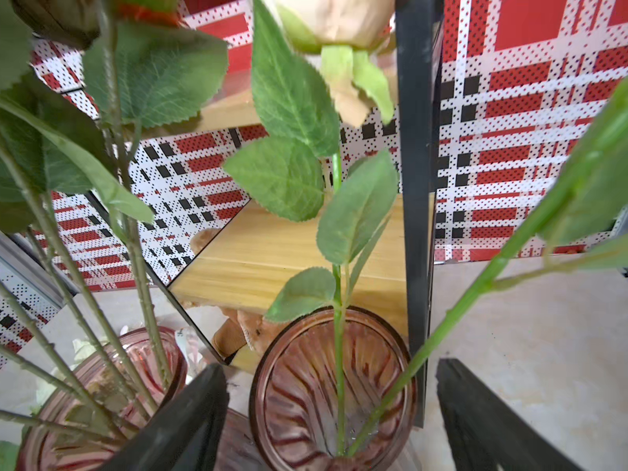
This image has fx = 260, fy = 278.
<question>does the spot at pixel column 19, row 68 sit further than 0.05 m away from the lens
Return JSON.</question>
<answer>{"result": true}</answer>
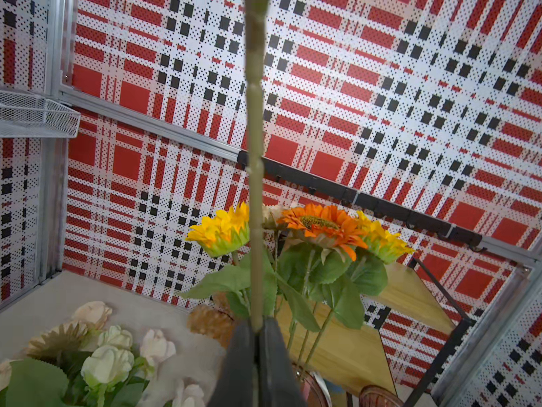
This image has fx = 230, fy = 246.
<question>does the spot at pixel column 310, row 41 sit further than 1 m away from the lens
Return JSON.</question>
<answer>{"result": false}</answer>
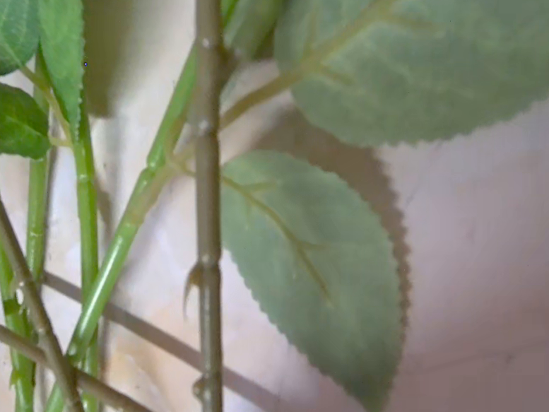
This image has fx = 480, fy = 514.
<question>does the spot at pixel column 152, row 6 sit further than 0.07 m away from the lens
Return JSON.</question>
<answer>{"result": true}</answer>
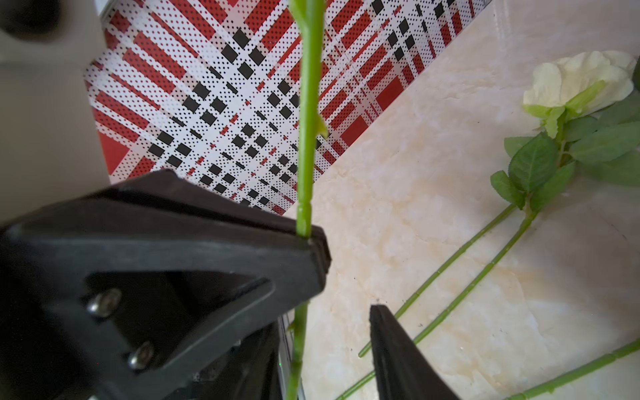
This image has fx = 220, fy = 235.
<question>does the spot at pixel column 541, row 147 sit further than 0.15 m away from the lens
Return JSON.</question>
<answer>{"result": true}</answer>
